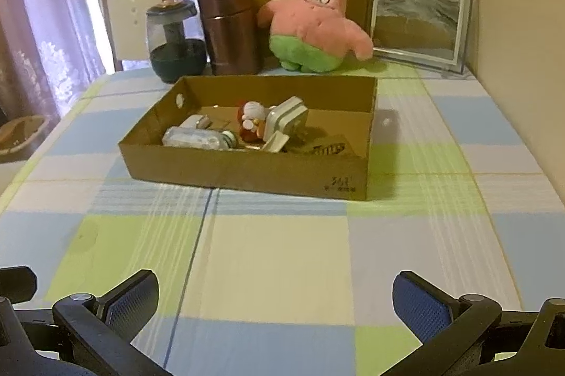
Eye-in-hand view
Report the vector from the camera to the pink star plush as three numbers in millimeters, with axes x right, y down, z forward.
68, -300, 667

What is the 3D position of the brown canister relative to the camera, given as x, y, z in millimeters with axes x right, y down, z forward?
-91, -295, 705

